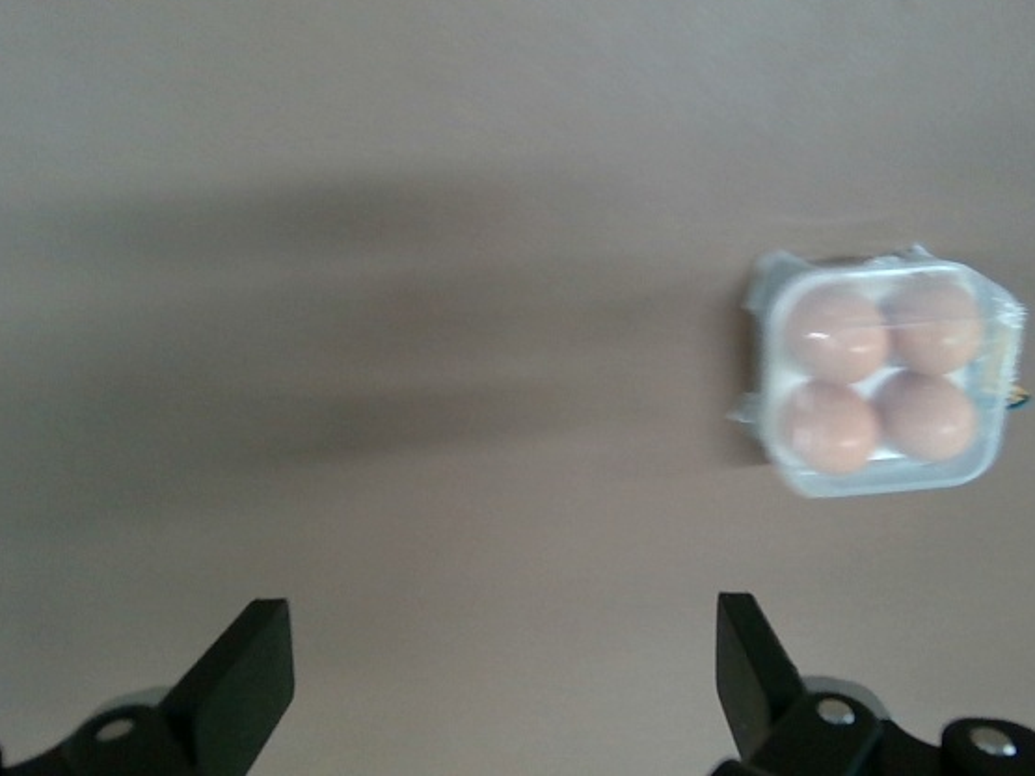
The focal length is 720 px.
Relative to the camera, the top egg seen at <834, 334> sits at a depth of 30 centimetres.
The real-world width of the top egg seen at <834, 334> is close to 4 centimetres.
